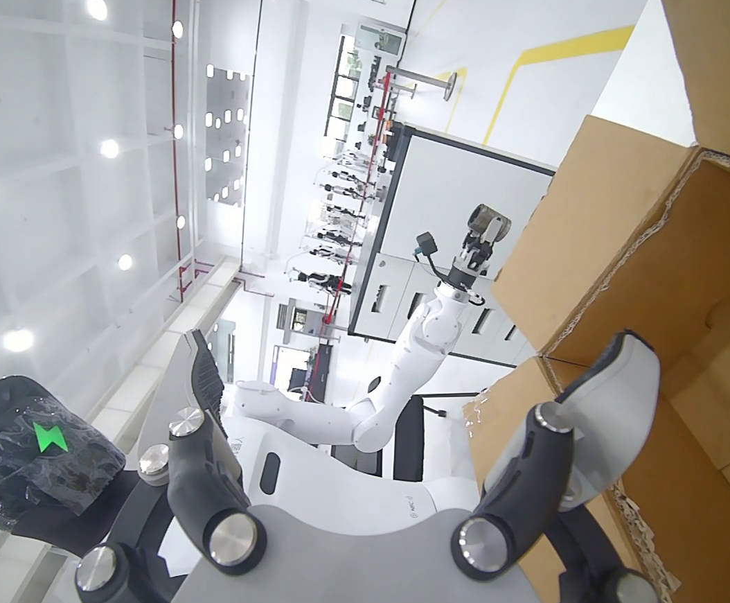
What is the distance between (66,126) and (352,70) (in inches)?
141.68

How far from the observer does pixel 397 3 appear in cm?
414.4

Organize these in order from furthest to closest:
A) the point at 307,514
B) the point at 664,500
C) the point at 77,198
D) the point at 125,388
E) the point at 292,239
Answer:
the point at 292,239, the point at 125,388, the point at 77,198, the point at 307,514, the point at 664,500

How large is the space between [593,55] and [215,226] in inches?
229.49

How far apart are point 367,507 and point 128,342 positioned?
5.00 metres

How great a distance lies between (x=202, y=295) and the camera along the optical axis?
5.49 metres

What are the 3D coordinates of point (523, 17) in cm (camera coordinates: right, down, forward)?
(113.7, -200.3, 212.7)

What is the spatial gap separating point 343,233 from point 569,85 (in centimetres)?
424.5

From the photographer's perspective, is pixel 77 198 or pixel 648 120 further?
pixel 77 198

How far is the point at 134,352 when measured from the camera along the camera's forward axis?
15.121ft

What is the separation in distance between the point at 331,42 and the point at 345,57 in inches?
10.62

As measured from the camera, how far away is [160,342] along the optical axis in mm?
4822

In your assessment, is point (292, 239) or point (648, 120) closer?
point (648, 120)

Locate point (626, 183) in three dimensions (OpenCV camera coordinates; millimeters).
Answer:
(224, -100, 266)

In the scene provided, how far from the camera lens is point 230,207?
5778mm

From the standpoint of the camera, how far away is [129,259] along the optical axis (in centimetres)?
409.6

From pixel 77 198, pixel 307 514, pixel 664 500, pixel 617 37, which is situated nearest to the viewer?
pixel 664 500

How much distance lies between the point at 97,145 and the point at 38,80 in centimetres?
78.4

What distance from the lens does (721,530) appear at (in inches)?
9.88

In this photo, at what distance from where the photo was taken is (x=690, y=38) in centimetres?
17.3

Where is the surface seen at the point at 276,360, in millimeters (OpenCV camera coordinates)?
(-1454, 990, 6040)

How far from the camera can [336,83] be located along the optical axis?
15.563ft

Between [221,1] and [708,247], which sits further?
[221,1]
